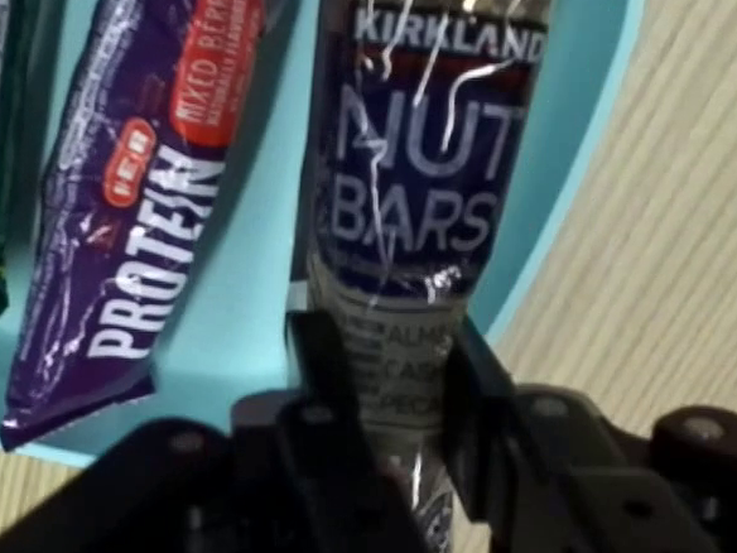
the turquoise tray at [224, 335]/the H-E-B mixed berry protein bar at [157, 145] closer to camera: the H-E-B mixed berry protein bar
estimated 3D distance, the H-E-B mixed berry protein bar at [157, 145] to the Kirkland nut bar at [420, 119]: 6 centimeters
the Kirkland nut bar at [420, 119] distance from viewpoint: 14 centimeters
